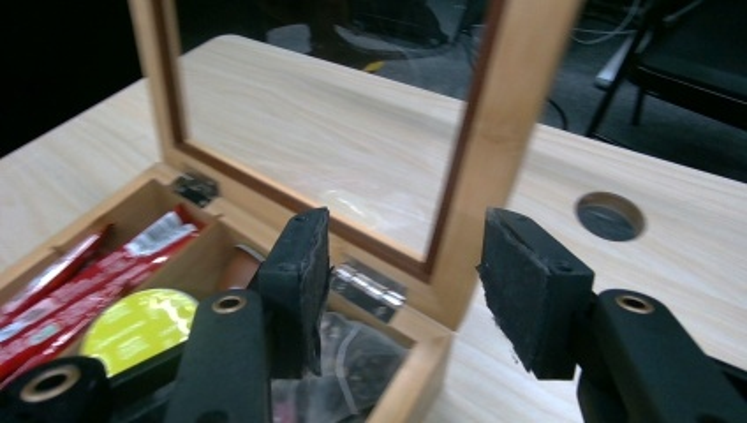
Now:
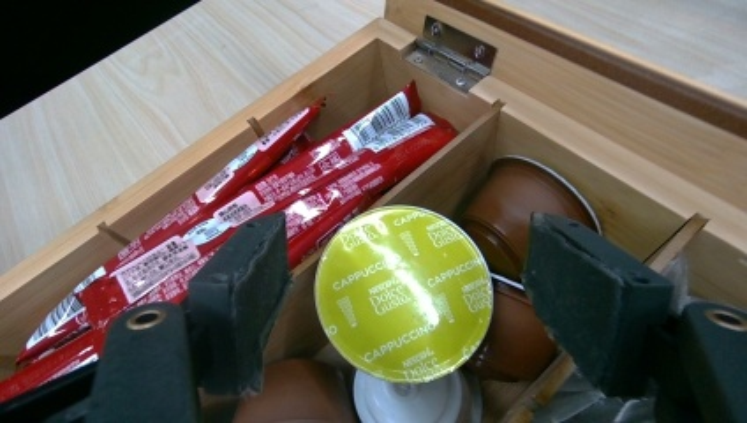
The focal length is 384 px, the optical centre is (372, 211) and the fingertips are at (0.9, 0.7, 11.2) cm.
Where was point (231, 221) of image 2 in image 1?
[28, 321]
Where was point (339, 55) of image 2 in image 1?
[123, 193]
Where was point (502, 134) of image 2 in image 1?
[229, 233]
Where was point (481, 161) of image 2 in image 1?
[224, 250]
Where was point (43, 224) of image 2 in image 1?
out of view
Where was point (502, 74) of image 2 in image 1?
[225, 197]
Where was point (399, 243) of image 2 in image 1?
[142, 314]
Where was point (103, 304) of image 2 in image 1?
out of view
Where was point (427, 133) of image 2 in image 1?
[188, 236]
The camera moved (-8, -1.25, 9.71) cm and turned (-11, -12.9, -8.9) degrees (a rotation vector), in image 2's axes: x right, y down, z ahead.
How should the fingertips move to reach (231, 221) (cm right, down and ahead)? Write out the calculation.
Match in image 1: (28, 321)
Lens distortion: small
Without the rotation = (28, 321) rotated by (11, 12.9, 8.9) degrees = (159, 195)
Shift in x = 159 - 231 = -72 px
Pixels from centre = 159 - 372 = -213 px
Depth = (focal length · move right - pixels from centre · move ahead) / shift = (384 · (-8) - (-213) · 9.71) / (-72) = (-3072 - (-2068.23)) / (-72) = -1003.77 / (-72) = 13.9 cm
Right of the camera = (x - centre x) · depth / focal length = (231 - 372) · 13.9 / 384 = -5.1 cm
Down from the camera = (y - centre y) · depth / focal length = (221 - 211) · 13.9 / 384 = 0.4 cm
Offset = (right, down, depth) - fingertips = (-5.1, 0.4, 13.9) - (0.9, 0.7, 11.2) = (-6.0, -0.3, 2.7) cm
Between the fingers? no
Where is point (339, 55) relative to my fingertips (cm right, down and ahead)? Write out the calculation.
Match in image 1: (123, 193)
Lens distortion: small
Without the rotation = (123, 193) rotated by (11, 12.9, 8.9) degrees = (236, 94)
Shift in x = 236 - 339 = -103 px
Pixels from centre = 236 - 372 = -136 px
Depth = (focal length · move right - pixels from centre · move ahead) / shift = (384 · (-8) - (-136) · 9.71) / (-103) = (-3072 - (-1320.56)) / (-103) = -1751.44 / (-103) = 17.0 cm
Right of the camera = (x - centre x) · depth / focal length = (339 - 372) · 17.0 / 384 = -1.5 cm
Down from the camera = (y - centre y) · depth / focal length = (55 - 211) · 17.0 / 384 = -6.9 cm
Offset = (right, down, depth) - fingertips = (-1.5, -6.9, 17.0) - (0.9, 0.7, 11.2) = (-2.4, -7.6, 5.8) cm
Between the fingers? no
